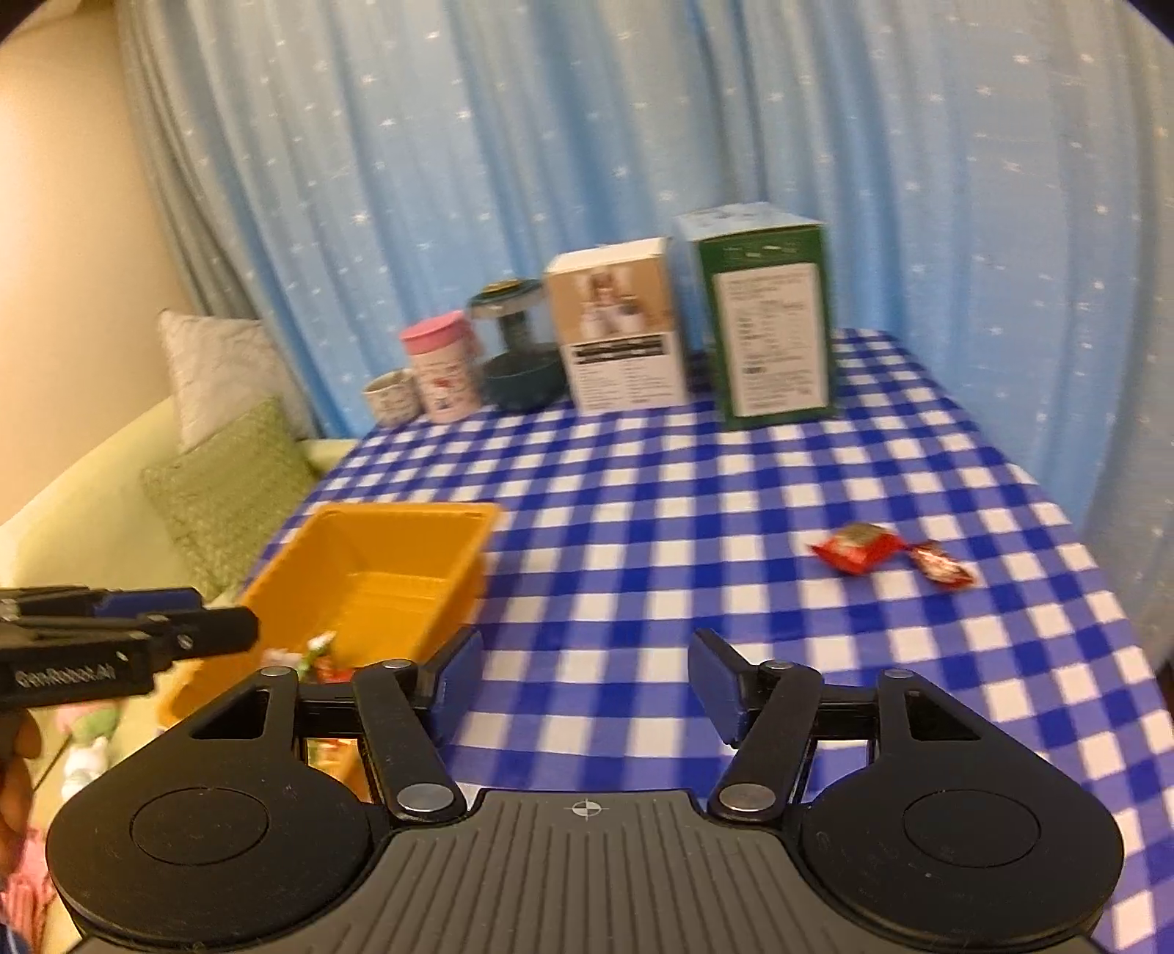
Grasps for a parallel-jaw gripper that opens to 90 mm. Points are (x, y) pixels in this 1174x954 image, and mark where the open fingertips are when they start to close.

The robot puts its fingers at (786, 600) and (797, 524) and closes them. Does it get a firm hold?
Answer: No

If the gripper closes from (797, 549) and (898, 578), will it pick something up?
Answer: Yes

